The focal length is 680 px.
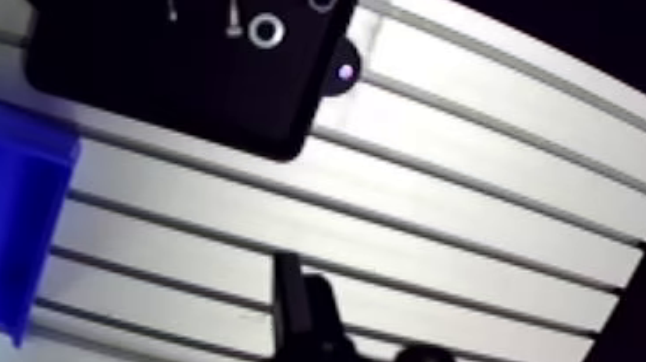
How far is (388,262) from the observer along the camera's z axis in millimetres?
538

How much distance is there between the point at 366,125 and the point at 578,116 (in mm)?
182

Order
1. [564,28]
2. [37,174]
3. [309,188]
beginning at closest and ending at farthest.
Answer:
1. [37,174]
2. [309,188]
3. [564,28]

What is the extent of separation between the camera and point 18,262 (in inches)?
18.87

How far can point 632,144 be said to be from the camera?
54.1 cm

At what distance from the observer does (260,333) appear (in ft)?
1.774

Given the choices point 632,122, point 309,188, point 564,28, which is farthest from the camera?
point 564,28

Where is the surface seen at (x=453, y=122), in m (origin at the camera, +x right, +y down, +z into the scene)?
(0.100, -0.044, 0.504)

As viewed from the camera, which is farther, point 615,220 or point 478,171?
point 615,220

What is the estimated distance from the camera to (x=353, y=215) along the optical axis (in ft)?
1.712

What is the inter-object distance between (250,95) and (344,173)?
93 mm

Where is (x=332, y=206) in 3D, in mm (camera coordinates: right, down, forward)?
(7, 19, 517)

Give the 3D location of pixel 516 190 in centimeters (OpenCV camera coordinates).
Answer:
(15.9, 0.7, 53.6)

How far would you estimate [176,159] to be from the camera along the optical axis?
481mm

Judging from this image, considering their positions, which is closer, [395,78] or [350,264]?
[395,78]

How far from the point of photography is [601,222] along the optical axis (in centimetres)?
56.3

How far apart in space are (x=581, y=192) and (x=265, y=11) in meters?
0.306

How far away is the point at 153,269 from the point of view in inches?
19.85

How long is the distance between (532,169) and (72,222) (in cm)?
36.4

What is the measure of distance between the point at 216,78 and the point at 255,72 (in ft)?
0.088

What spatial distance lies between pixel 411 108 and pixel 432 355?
0.385m

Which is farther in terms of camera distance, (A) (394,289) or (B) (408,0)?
(A) (394,289)

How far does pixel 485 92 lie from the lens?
50.0cm
